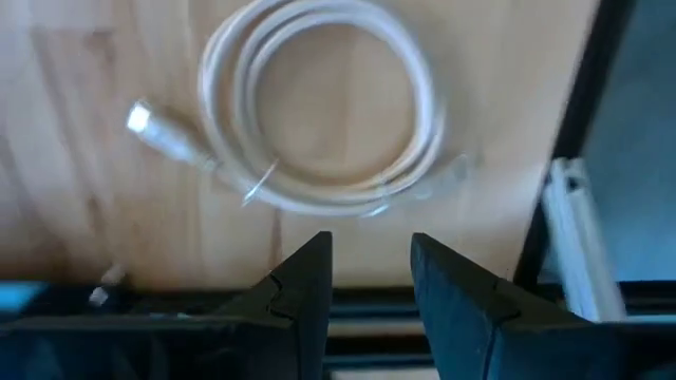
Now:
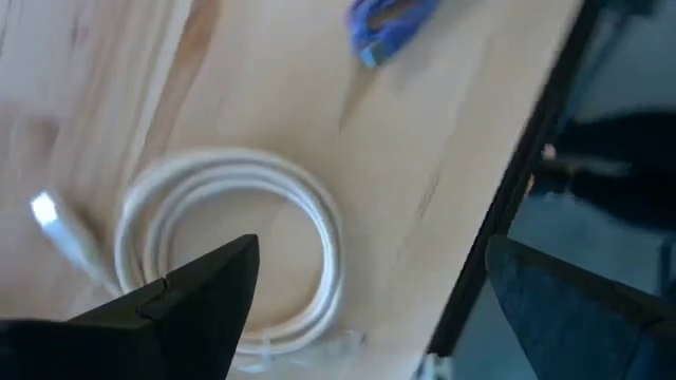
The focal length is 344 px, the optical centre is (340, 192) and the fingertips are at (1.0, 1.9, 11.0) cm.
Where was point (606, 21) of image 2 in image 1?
out of view
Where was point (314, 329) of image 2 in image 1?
[425, 159]
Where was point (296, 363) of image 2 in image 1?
[415, 197]
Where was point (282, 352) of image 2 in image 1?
[399, 189]
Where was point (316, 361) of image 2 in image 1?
[434, 191]
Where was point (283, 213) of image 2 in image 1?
[356, 47]
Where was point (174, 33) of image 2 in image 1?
out of view
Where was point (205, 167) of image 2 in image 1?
[263, 16]
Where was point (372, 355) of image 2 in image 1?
[490, 175]
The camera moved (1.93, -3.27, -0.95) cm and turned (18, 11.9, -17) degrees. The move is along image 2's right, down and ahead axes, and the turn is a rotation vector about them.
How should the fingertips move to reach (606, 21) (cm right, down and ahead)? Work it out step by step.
In image 1: out of view, so can't triangulate
Estimated depth ≈ 22.3 cm
Right of the camera ≈ 17.6 cm
Down from the camera ≈ -11.3 cm
From the fingertips = (right, down, depth) − fingertips = (17.6, -11.3, 22.3) − (1.0, 1.9, 11.0) = (16.6, -13.2, 11.3) cm
Between the fingers? no
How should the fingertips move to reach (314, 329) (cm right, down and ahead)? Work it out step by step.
In image 1: (425, 159)
Lens distortion: small
Corrected for the turn = (425, 159) rotated by (-18, -11.9, 17) degrees = (343, 283)
Shift in y = 283 − 329 = -46 px
Pixels from centre = 283 − 192 = 91 px
Depth = (focal length × move down − pixels from centre × move ahead) ÷ shift = (344 × (-3.27) − 91 × (-0.95)) ÷ (-46) = (-1124.88 − (-86.45)) ÷ (-46) = -1038.43 ÷ (-46) = 22.6 cm
Right of the camera = (x − centre x) × depth ÷ focal length = (314 − 340) × 22.6 ÷ 344 = -1.7 cm
Down from the camera = (y − centre y) × depth ÷ focal length = (329 − 192) × 22.6 ÷ 344 = 9.0 cm
From the fingertips = (right, down, depth) − fingertips = (-1.7, 9.0, 22.6) − (1.0, 1.9, 11.0) = (-2.7, 7.1, 11.6) cm
Between the fingers? no
